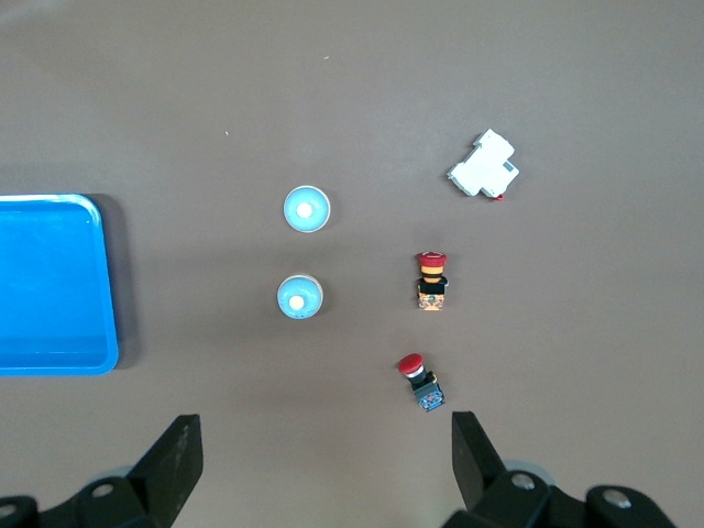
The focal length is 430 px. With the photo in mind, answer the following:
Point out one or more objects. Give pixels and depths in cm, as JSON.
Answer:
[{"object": "white breaker block", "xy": [483, 164], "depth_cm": 54.2}, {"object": "striped push-button", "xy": [432, 279], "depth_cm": 58.0}, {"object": "red-capped button", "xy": [420, 381], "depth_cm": 60.7}]

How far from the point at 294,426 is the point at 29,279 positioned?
1.483ft

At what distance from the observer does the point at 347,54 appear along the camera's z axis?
21.86 inches

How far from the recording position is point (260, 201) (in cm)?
59.5

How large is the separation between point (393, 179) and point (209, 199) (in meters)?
0.258

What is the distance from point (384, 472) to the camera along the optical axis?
0.662 meters

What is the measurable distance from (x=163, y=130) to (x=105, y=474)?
555 millimetres

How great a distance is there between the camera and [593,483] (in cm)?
65.0

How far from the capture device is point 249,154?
584 mm

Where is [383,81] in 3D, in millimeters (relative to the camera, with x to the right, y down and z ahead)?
(38, -243, 560)

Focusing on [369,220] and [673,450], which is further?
[673,450]

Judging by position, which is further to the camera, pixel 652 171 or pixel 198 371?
pixel 198 371

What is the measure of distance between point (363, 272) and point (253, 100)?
278 millimetres

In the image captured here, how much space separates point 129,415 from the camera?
2.178 ft

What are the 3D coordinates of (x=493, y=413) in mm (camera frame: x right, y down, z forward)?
(208, 221, 636)

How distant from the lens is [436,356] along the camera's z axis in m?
0.625

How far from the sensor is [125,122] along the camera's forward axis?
583mm
